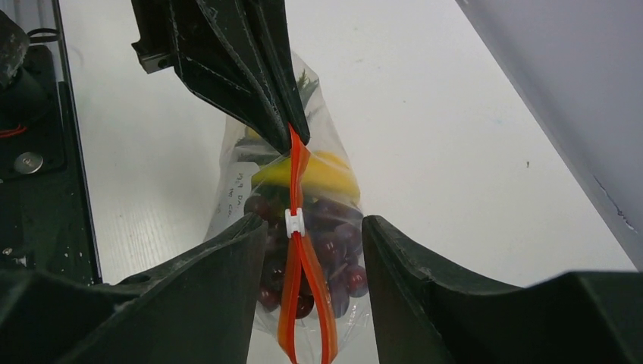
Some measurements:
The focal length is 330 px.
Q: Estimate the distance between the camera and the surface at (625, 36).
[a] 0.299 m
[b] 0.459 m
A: [b]
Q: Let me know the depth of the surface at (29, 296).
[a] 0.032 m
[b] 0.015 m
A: [a]
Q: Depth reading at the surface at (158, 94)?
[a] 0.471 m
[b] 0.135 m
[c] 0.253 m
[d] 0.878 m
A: [a]
